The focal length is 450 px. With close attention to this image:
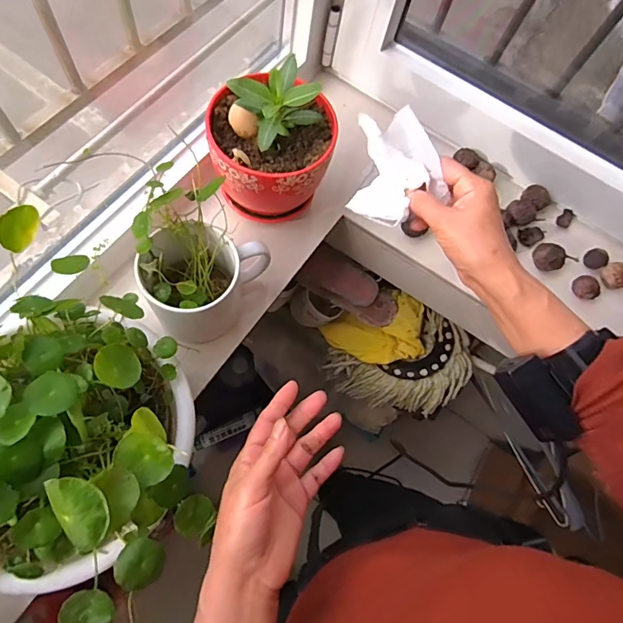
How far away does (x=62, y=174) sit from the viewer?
643 mm

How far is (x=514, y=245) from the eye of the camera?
60.7 centimetres

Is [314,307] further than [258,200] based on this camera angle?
Yes

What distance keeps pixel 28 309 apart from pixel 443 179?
37.9cm

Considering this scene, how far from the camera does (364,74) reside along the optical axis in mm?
651

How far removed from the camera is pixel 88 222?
500mm

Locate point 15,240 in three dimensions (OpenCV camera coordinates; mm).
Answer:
(-275, -66, 400)

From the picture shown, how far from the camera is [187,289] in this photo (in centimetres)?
45.8

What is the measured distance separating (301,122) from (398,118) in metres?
0.126

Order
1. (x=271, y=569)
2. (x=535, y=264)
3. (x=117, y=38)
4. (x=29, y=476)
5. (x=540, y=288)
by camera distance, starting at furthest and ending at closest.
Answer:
(x=117, y=38)
(x=535, y=264)
(x=540, y=288)
(x=271, y=569)
(x=29, y=476)

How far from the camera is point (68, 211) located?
619 mm

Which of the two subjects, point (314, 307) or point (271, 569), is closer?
point (271, 569)

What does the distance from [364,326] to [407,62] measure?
0.424 metres

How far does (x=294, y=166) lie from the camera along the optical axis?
0.491 metres

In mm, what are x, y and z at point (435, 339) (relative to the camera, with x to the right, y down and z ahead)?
(215, 47, 794)

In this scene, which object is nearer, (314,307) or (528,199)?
(528,199)

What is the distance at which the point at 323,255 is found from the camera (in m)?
0.711

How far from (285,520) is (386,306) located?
47.0cm

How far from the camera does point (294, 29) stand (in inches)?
23.91

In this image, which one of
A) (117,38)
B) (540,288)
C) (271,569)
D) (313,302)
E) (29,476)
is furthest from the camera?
(117,38)

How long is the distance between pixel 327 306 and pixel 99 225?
0.377 m

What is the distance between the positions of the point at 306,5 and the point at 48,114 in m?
0.424

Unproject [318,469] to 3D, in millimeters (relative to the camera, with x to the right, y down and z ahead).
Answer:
(5, 137, 403)
